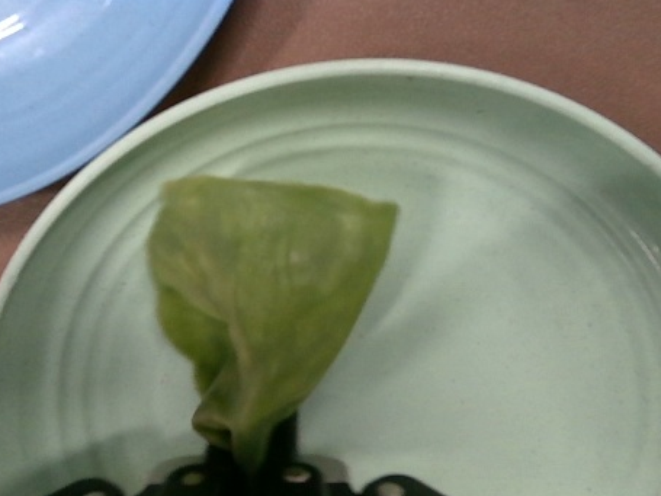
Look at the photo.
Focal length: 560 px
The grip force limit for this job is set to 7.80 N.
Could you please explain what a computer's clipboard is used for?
It temporarily holds copied or cut data so that it can be pasted elsewhere.
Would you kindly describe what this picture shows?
A black gripper holds a green leafy piece over a pale green plate, with part of a blue plate beside it on a brown surface.
Compute the norm of the vector from the point at (654, 172) to the point at (236, 221). [centimeters] Roughly is fine.
~9 cm.
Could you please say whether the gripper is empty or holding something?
Holding something
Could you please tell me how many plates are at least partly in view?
Two plates
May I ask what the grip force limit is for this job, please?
The grip force limit is 7.80 N.
